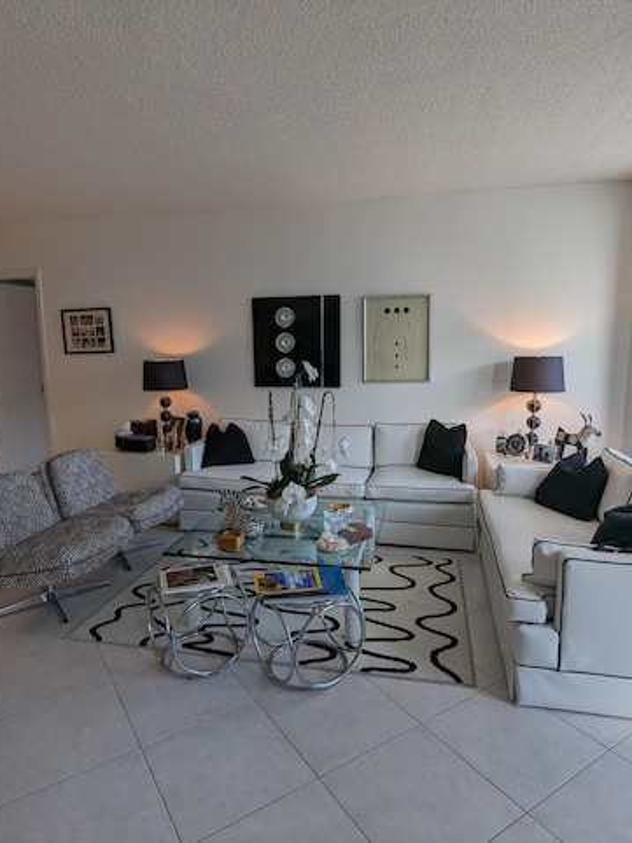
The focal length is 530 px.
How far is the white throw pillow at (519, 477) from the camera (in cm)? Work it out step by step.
Endpoints: (496, 469), (547, 475)
True size ≈ 33.2 cm
Size in the image = √((547 − 496)² + (475 − 469)²) = 51 px
Distance = focal length × true size ÷ size in the image = 530 × 33.2 ÷ 51 = 345.0 cm
